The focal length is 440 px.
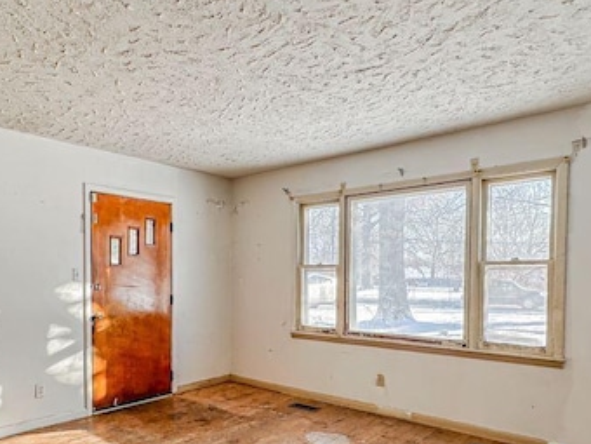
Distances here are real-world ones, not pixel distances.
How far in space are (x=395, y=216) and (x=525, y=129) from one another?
3.99 feet

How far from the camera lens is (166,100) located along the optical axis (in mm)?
3138

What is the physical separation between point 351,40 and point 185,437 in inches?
121

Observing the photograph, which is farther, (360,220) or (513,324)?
(360,220)

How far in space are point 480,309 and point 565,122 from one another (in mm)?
1508

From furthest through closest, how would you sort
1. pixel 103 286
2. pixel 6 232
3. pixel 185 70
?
pixel 103 286
pixel 6 232
pixel 185 70

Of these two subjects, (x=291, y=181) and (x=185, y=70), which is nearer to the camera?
(x=185, y=70)

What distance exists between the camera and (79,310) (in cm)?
390

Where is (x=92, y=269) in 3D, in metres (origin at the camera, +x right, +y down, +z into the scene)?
(-1.97, 0.46, 4.04)

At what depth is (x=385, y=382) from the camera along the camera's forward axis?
4242mm

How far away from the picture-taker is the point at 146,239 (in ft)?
15.0

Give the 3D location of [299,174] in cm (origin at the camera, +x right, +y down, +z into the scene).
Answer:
(0, -47, 514)

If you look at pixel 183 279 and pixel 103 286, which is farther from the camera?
pixel 183 279

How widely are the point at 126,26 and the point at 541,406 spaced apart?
380 centimetres

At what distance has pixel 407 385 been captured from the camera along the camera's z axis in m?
4.11

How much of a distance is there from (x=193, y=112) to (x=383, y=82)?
4.40 feet

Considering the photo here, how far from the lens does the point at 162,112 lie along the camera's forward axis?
3361 millimetres

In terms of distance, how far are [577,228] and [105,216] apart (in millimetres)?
3963

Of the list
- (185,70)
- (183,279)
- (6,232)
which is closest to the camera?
(185,70)

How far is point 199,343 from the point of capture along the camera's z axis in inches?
200

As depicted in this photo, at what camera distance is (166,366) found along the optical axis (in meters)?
4.63

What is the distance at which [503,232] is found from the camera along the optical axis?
392 centimetres

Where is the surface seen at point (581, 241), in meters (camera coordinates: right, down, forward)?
(2.03, 0.19, 3.55)
